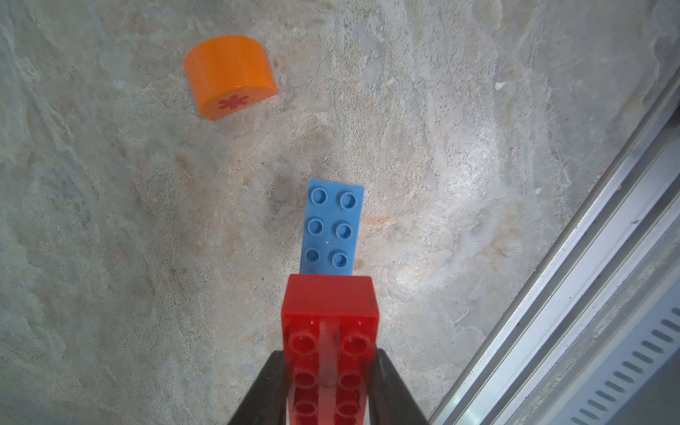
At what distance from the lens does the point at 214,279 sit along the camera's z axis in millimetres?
232

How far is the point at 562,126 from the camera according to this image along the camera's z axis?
0.177 m

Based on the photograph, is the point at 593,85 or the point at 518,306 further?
the point at 518,306

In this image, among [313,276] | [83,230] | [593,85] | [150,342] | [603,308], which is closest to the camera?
[313,276]

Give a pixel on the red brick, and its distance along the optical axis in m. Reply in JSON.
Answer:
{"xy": [329, 298], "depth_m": 0.084}

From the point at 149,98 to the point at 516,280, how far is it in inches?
13.61

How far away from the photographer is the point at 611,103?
0.562ft

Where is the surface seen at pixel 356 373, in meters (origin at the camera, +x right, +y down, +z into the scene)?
(0.009, 0.048, 0.081)

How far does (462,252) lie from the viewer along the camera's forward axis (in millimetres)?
205

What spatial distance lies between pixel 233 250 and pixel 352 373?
0.175 m

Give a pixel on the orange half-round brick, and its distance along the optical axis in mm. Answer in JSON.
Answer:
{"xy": [229, 74], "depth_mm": 160}

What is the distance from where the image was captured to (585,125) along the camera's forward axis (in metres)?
0.176

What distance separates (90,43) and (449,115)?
0.293 metres

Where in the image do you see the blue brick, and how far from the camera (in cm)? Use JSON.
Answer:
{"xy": [331, 228], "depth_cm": 12.9}

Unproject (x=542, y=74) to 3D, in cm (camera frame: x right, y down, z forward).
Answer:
(15.3, -10.1, 17.1)

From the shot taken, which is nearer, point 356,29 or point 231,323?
point 356,29

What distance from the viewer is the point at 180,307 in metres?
0.243

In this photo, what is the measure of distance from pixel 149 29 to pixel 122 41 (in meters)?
0.025

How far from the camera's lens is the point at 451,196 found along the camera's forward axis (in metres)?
0.195

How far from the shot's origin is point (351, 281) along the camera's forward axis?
0.301ft
